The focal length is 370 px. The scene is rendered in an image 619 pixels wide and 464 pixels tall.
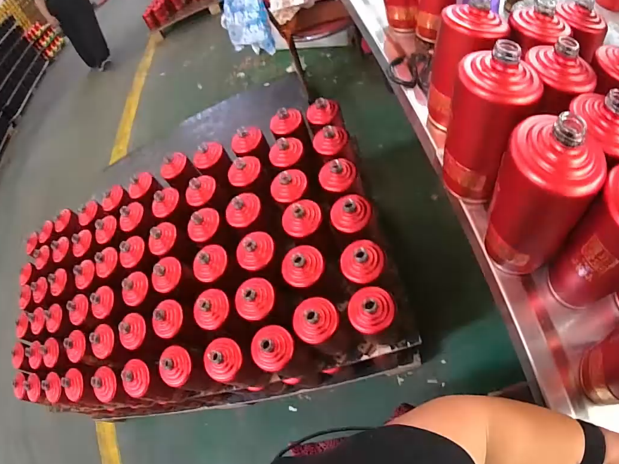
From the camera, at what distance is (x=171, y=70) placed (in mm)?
1951

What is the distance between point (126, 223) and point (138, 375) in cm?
37.4

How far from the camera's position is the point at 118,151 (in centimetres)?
173.7

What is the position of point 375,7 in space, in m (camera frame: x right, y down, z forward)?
(0.122, -0.503, 0.703)

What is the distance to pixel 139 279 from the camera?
74.2cm

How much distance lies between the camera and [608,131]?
23.8cm

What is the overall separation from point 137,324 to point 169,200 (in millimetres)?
300

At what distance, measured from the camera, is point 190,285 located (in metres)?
1.299

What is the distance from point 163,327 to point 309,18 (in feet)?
3.654

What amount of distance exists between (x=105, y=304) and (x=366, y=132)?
128.3 centimetres

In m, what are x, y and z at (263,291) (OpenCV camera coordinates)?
(-0.084, 0.105, 0.657)

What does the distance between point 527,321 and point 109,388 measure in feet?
2.533

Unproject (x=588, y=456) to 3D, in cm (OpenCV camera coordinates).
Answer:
(20.8, 17.8, 18.4)

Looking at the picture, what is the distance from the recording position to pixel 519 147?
0.239 metres

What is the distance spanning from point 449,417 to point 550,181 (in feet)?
0.630

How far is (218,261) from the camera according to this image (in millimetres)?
717

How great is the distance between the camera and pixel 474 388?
0.870 meters

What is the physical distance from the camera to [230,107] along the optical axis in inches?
60.14
